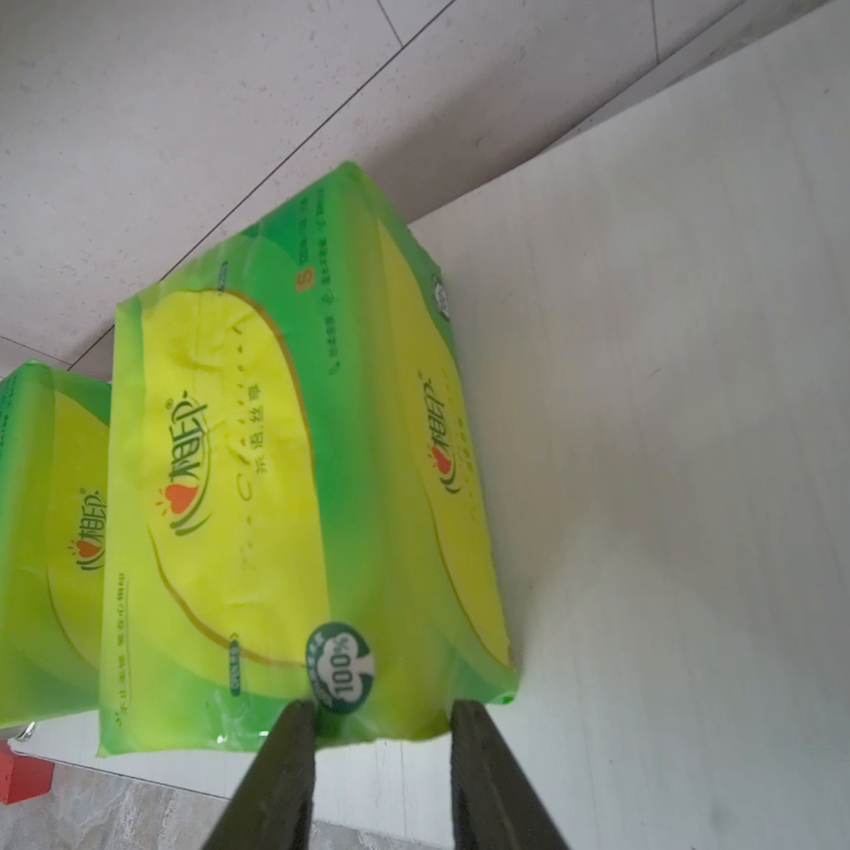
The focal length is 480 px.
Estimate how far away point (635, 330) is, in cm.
13.5
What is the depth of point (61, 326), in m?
0.301
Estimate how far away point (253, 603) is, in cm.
10.2
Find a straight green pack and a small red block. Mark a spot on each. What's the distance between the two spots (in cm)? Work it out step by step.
Straight green pack: at (300, 576), depth: about 9.8 cm
Small red block: at (13, 777), depth: about 34.5 cm
Gap in the image plane: about 31.9 cm
Depth gap = 34.5 - 9.8 = 24.7 cm
Straight-line distance = sqrt(gap in the image plane^2 + depth gap^2) = sqrt(31.9^2 + 24.7^2) = 40.3 cm
